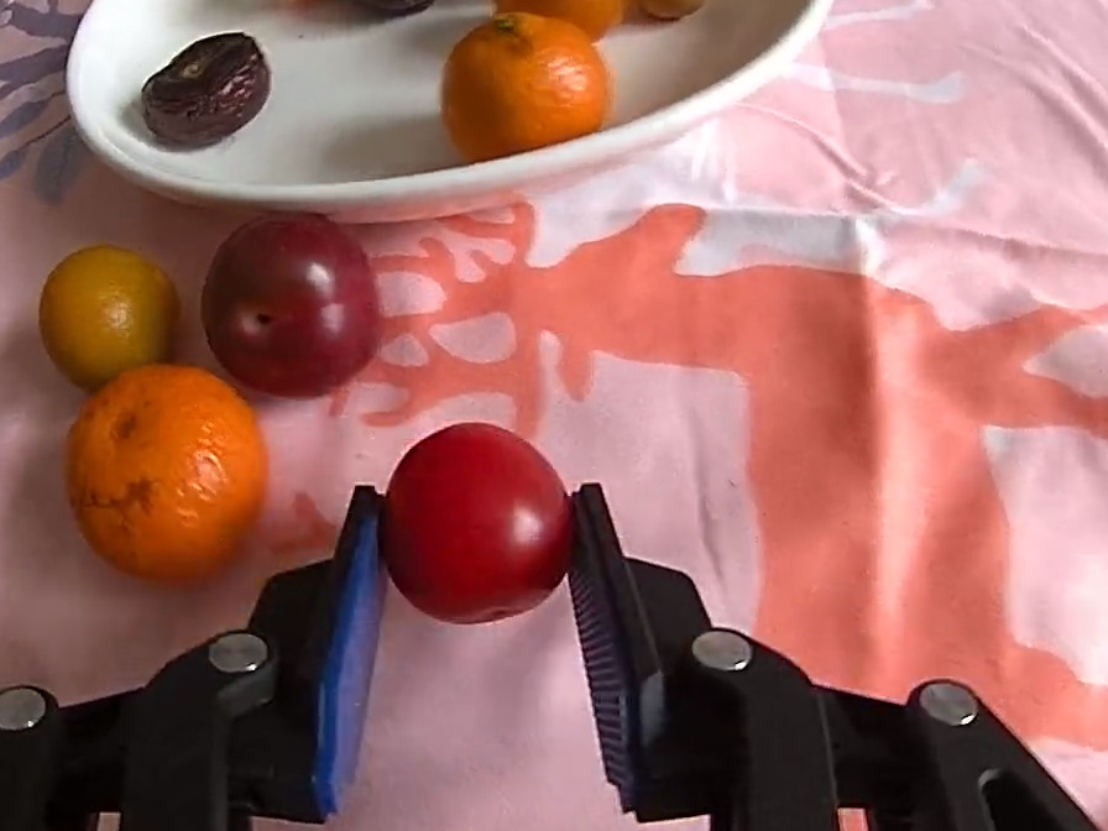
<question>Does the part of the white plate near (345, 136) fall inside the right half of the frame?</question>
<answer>no</answer>
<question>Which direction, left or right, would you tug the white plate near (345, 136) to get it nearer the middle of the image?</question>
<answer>right</answer>
